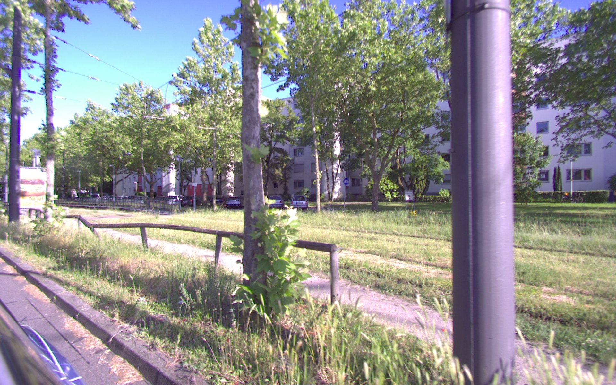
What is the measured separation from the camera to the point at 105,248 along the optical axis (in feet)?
22.8

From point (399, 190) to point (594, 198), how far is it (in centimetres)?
1933

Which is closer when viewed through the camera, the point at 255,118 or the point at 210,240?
the point at 255,118

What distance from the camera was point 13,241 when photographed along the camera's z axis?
9.19 metres

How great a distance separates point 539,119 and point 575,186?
8.26 m

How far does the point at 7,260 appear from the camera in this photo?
6853 mm

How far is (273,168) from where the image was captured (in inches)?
2077

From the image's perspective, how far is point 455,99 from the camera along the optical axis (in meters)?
1.94

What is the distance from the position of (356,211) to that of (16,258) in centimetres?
2305

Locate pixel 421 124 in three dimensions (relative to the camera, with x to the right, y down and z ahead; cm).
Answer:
(881, -486, 2381)

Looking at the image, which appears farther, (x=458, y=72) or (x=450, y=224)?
(x=450, y=224)

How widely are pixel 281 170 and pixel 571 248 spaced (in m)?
47.6

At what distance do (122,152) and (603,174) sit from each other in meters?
58.1

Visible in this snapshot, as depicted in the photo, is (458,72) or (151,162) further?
(151,162)

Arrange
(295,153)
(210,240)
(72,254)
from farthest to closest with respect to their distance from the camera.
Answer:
(295,153) → (210,240) → (72,254)

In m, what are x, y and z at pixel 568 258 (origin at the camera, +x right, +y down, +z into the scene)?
(5.69, 1.40, 6.87)

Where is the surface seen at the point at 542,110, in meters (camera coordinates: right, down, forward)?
(27.65, -9.08, 37.02)

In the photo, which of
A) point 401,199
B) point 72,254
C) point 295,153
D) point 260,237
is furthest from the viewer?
point 295,153

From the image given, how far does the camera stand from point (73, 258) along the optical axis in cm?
660

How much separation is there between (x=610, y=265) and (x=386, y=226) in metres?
6.75

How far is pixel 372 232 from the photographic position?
11676mm

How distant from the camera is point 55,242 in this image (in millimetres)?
7954

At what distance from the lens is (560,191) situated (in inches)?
1258
